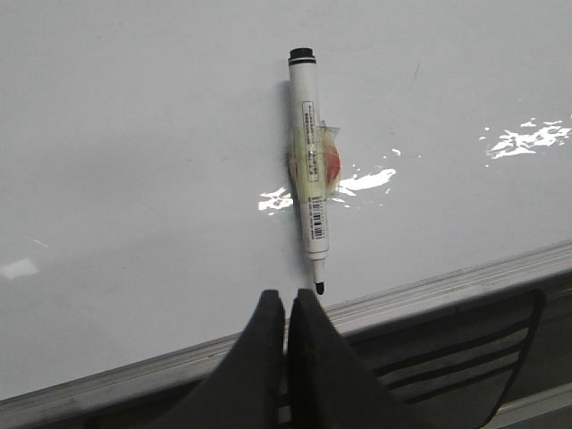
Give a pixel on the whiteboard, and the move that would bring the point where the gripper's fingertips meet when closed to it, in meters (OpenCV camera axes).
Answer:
(134, 134), offset (-0.088, -0.069, 0.140)

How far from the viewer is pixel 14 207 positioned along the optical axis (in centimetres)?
25.0

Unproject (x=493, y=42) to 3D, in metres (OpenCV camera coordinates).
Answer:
(0.130, -0.097, 0.279)

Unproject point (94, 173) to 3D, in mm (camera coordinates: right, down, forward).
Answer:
(-110, -13, 254)

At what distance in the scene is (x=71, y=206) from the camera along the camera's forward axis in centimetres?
25.3

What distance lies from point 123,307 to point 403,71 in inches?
8.62

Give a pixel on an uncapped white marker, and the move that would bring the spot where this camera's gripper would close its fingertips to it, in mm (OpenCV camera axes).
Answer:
[309, 170], offset (13, -48, 127)

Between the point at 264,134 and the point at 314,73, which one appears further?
the point at 264,134

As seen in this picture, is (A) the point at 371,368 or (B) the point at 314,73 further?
(A) the point at 371,368

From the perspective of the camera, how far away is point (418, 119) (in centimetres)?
27.5

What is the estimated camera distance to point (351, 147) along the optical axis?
10.65 inches

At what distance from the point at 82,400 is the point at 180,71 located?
0.650ft

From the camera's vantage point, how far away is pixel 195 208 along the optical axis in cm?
26.1

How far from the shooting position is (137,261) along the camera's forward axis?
25.8 centimetres

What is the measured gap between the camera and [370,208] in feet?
0.90

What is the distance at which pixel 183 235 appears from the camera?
26.1 cm

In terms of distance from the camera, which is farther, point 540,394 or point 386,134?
point 540,394

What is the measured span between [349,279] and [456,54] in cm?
15.5

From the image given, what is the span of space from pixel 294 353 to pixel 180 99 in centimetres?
19.7
